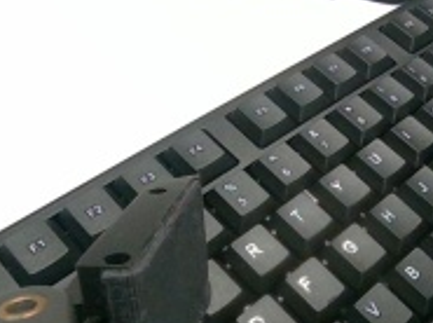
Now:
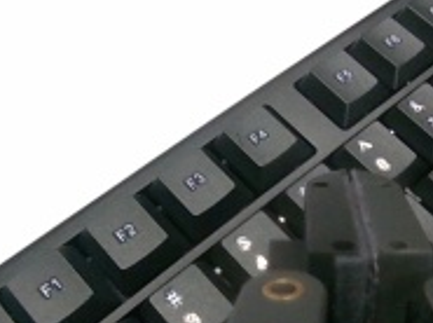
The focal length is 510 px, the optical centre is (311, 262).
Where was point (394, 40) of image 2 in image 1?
[301, 88]
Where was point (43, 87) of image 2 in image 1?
[32, 113]
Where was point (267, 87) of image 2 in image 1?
[206, 117]
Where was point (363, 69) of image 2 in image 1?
[277, 106]
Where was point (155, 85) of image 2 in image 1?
[121, 115]
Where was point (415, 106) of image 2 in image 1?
[313, 134]
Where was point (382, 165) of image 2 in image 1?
[286, 171]
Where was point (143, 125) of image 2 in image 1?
[111, 143]
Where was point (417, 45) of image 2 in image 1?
[318, 92]
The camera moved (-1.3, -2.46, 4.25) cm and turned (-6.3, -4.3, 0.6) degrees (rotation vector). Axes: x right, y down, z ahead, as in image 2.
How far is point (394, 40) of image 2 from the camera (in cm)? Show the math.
In image 1: (301, 88)
Lens distortion: small
Corrected for the turn = (301, 88) rotated by (6.3, 4.3, -0.6) degrees = (338, 22)
Shift in x = 338 − 394 = -56 px
Pixels from centre = 338 − 311 = 27 px
Depth = (focal length × move right − pixels from centre × move ahead) / shift = (510 × (-1.3) − 27 × 4.25) / (-56) = (-663 − 114.75) / (-56) = -777.75 / (-56) = 13.9 cm
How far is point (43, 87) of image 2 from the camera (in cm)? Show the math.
In image 1: (32, 113)
Lens distortion: small
Corrected for the turn = (32, 113) rotated by (6.3, 4.3, -0.6) degrees = (69, 60)
Shift in y = 60 − 87 = -27 px
Pixels from centre = 60 − 262 = -202 px
Depth = (focal length × move down − pixels from centre × move ahead) / shift = (510 × (-2.46) − (-202) × 4.25) / (-27) = (-1254.6 − (-858.5)) / (-27) = -396.1 / (-27) = 14.7 cm
